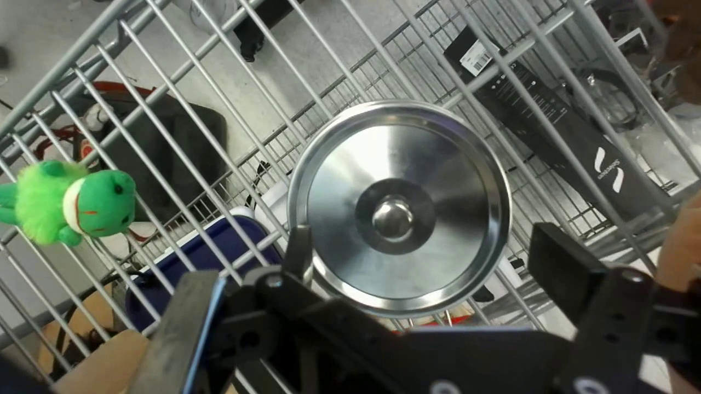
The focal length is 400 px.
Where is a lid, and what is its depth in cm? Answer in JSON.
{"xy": [350, 241], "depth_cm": 19.7}
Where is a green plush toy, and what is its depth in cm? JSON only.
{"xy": [77, 203], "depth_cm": 21.3}
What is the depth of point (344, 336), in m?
0.086
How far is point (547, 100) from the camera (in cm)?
61.5
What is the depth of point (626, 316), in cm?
9.2
